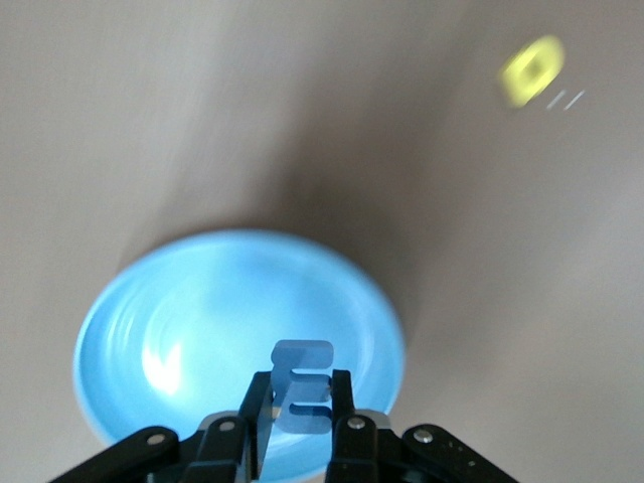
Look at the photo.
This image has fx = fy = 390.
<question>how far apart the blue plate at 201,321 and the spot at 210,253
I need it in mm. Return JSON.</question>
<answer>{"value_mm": 55}</answer>
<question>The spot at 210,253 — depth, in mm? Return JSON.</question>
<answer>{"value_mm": 214}</answer>
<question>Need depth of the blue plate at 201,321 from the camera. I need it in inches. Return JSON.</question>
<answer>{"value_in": 9.6}</answer>
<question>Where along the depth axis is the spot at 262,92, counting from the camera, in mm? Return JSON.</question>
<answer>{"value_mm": 205}</answer>
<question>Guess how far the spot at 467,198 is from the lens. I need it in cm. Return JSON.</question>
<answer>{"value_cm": 24.1}</answer>
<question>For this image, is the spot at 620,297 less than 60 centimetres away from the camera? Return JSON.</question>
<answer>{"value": true}</answer>
